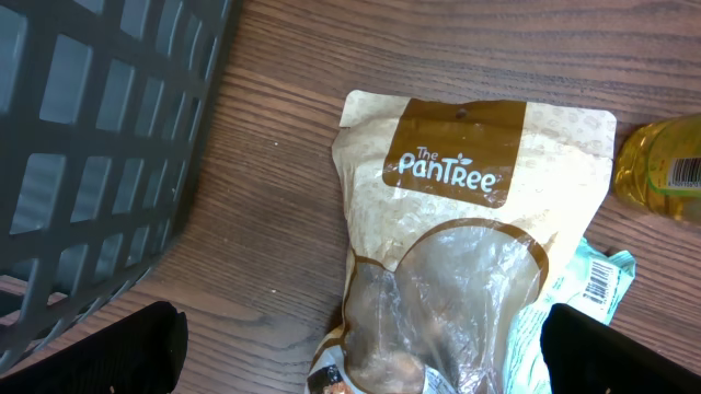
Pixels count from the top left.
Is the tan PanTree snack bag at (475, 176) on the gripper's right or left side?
I'm going with right.
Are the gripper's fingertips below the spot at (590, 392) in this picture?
No.
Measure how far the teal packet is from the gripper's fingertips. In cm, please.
roughly 18.9 cm
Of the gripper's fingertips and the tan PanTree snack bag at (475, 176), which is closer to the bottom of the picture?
The gripper's fingertips are closer to the bottom edge than the tan PanTree snack bag at (475, 176).
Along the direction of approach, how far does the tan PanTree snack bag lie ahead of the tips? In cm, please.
Still 10.9 cm.
